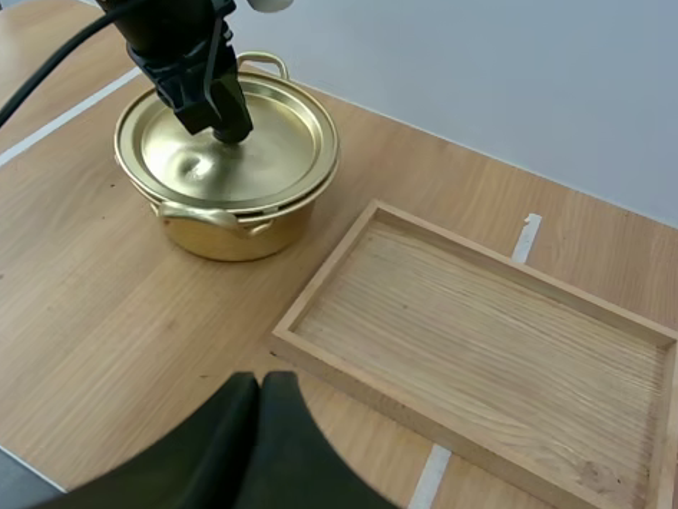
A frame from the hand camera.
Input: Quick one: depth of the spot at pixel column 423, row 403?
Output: I'd say 36.0 centimetres.
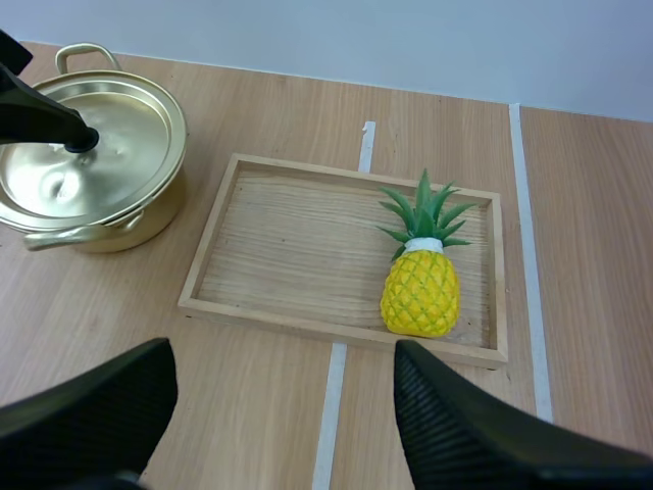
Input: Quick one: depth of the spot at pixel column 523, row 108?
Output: I'd say 45.6 centimetres.
